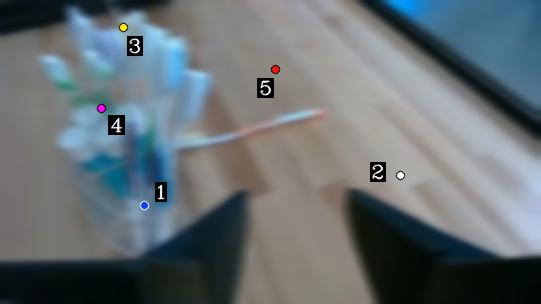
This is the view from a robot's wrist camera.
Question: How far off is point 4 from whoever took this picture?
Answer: 0.227 m

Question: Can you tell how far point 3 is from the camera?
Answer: 0.183 m

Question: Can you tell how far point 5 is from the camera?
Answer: 0.399 m

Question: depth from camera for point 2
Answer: 0.299 m

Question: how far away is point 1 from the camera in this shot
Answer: 0.205 m

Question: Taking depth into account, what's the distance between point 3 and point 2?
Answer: 0.288 m

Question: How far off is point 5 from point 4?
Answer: 0.241 m

